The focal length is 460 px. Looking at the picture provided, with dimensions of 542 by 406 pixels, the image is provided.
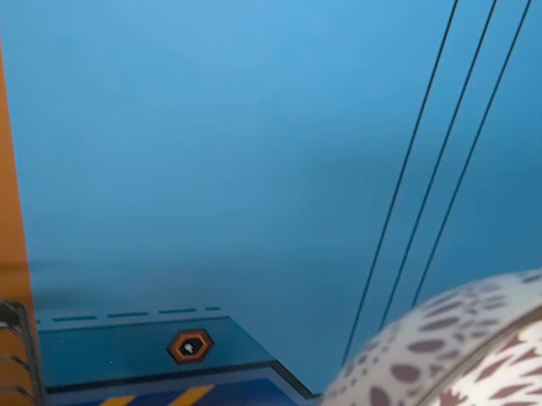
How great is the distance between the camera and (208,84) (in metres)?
0.34

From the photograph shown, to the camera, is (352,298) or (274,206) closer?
(274,206)

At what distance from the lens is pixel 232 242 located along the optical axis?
16.20 inches

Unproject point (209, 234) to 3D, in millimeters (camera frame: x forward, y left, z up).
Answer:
(402, 54, -28)

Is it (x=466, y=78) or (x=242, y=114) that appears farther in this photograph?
(x=466, y=78)

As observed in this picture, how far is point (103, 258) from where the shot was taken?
38.1 cm

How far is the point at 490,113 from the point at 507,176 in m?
0.08

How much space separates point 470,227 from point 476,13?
0.689ft

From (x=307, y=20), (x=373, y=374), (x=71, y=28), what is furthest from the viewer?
(x=307, y=20)

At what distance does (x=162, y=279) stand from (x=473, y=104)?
32.1 cm

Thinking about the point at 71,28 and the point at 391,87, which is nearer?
the point at 71,28

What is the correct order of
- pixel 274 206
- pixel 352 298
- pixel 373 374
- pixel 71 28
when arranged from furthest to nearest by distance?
pixel 352 298 > pixel 274 206 > pixel 71 28 > pixel 373 374

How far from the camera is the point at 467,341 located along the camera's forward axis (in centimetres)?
6.4

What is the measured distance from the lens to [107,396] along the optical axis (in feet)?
1.47

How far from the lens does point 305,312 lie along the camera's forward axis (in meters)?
0.48

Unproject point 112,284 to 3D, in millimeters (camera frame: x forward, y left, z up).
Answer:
(395, 137, -68)

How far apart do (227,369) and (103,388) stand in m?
0.12

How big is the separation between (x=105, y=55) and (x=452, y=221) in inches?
14.31

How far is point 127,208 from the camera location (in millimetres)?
369

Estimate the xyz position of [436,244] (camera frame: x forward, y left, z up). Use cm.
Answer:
(49.2, -18.2, -4.5)

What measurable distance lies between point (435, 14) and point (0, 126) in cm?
33.1

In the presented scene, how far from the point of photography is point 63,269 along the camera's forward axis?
37.5cm

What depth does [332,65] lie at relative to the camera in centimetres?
36.8
